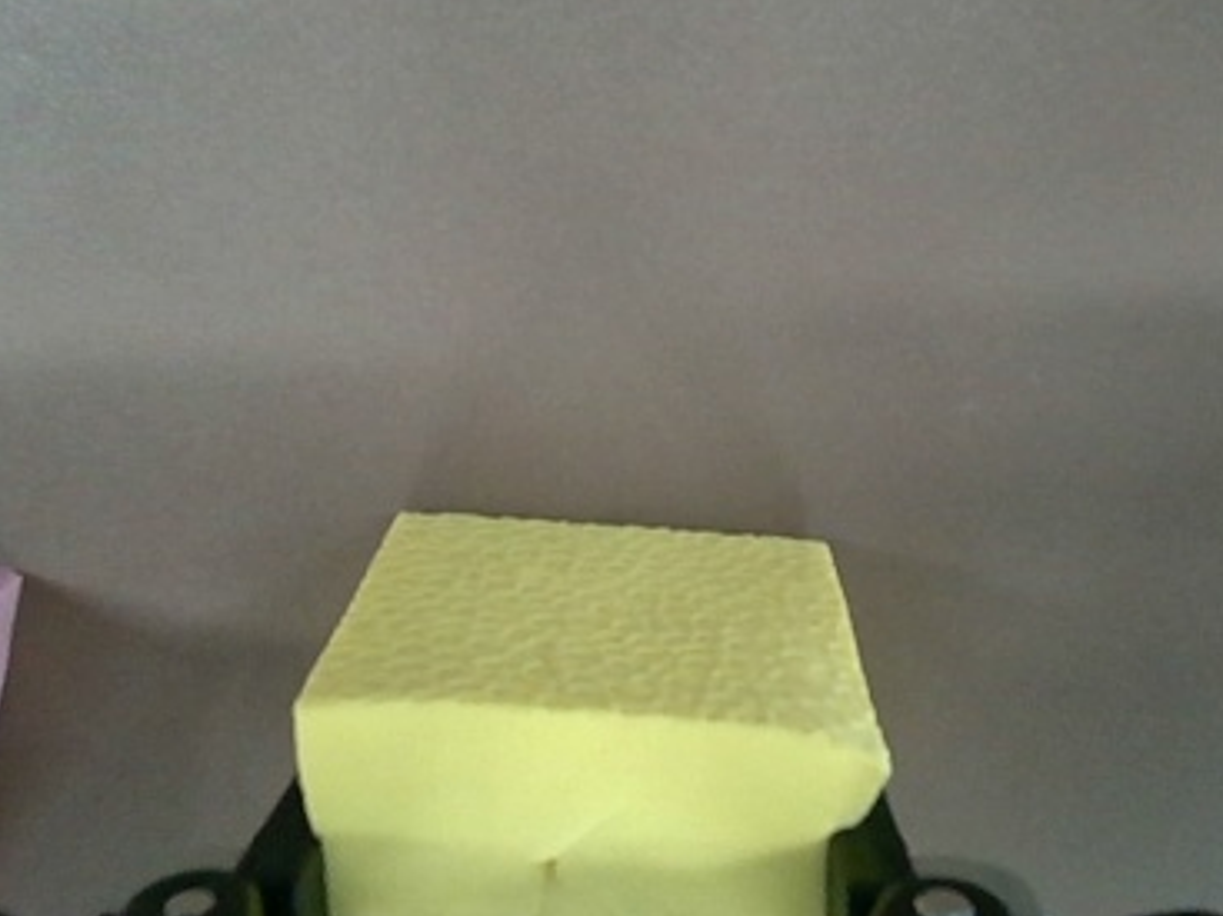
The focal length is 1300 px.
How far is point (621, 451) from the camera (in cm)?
18.0
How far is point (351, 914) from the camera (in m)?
0.13
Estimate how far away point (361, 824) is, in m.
0.13
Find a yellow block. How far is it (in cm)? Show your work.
Pixel: (591, 721)
Edge pixels: (314, 824), (858, 824)
Apparent size = 858 − 314 = 544 px
True size ≈ 5.5 cm
Distance = focal length × true size / apparent size = 1300 × 5.5 / 544 = 13.1 cm
